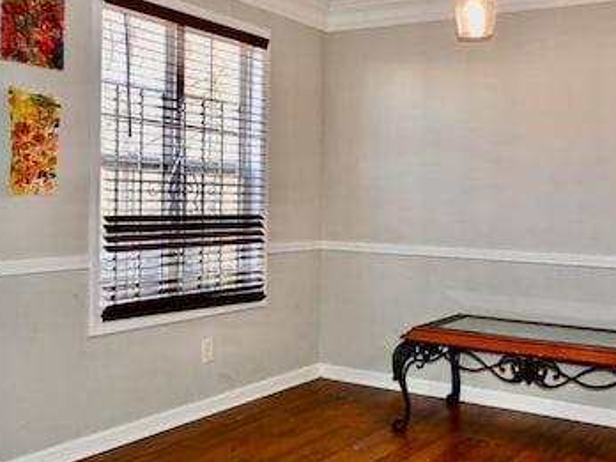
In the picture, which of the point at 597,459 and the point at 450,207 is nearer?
the point at 597,459

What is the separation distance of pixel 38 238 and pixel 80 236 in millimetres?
214

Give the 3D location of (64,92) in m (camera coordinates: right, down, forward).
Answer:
(-1.05, -0.60, 3.30)

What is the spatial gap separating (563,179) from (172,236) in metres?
2.14

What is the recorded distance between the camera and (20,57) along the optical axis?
3.11 metres

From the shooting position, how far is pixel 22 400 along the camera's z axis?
126 inches

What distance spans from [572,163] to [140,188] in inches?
90.8

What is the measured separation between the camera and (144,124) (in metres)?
3.67

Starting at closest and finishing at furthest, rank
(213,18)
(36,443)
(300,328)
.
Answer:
(36,443)
(213,18)
(300,328)

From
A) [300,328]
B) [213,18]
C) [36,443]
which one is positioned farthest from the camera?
[300,328]

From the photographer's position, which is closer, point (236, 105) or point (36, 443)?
point (36, 443)

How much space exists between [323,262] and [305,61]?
4.29 ft

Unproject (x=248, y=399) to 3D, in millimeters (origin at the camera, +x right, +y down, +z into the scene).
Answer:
(-338, 962, 4371)

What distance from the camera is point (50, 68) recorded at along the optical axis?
10.6 ft

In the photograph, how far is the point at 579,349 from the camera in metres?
3.48

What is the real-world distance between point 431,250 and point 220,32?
178cm

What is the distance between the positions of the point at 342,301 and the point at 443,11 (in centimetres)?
192

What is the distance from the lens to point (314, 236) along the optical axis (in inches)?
194

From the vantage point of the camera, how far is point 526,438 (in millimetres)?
3817

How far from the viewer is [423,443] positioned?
3.71 metres

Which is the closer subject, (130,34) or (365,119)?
(130,34)

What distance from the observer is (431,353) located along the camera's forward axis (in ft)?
12.7

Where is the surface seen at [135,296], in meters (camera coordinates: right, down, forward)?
(-0.83, 0.31, 3.68)
